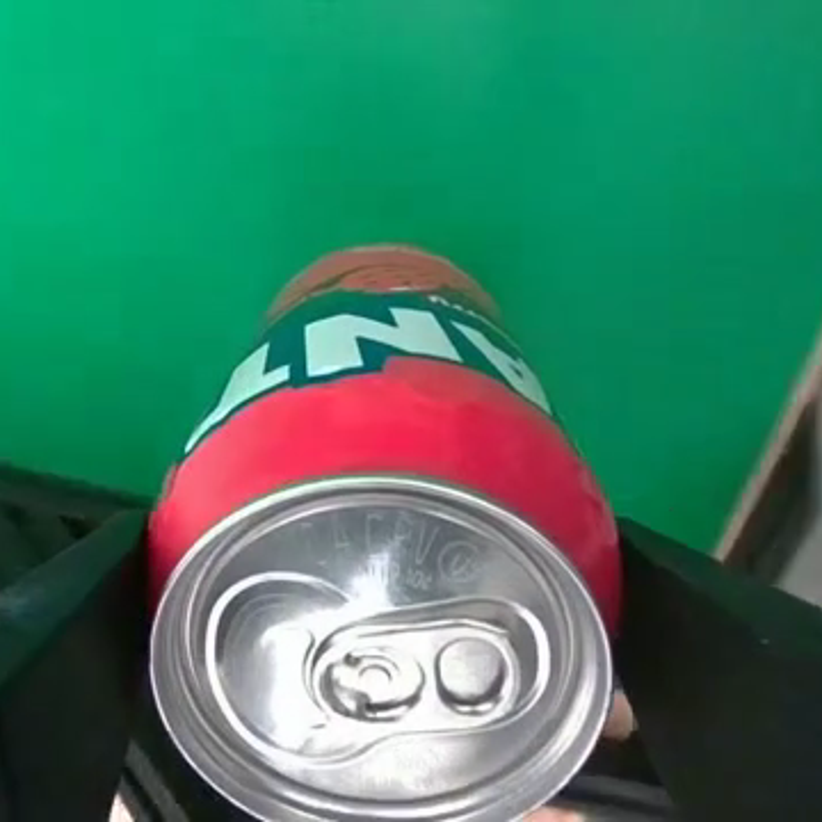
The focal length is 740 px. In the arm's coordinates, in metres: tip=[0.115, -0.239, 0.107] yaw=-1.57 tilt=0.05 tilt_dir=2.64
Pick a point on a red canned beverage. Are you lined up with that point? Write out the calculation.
Red canned beverage: pixel (373, 460)
Where the gripper would land: (378, 546)
Gap right in the image ~ -0.003 m
Gap up in the image ~ 0.026 m
Image right, in the arm's axes = (cos(yaw), sin(yaw)) = (cos(-1.57), sin(-1.57)) = (0.001, -1.000)
Image up, in the arm's axes = (-sin(yaw), cos(yaw)) = (1.000, 0.001)
Move = gap right * image right + gap up * image up = -0.003 * (0.001, -1.000) + 0.026 * (1.000, 0.001) = (0.026, 0.003) m
Target = tip + move = (0.115, -0.239) + (0.026, 0.003) = (0.141, -0.236) m
Length of the move = sqrt(0.026**2 + 0.003**2) = 0.026 m
Lined up (within 0.02 m)? 0.026 >= 0.02, so no
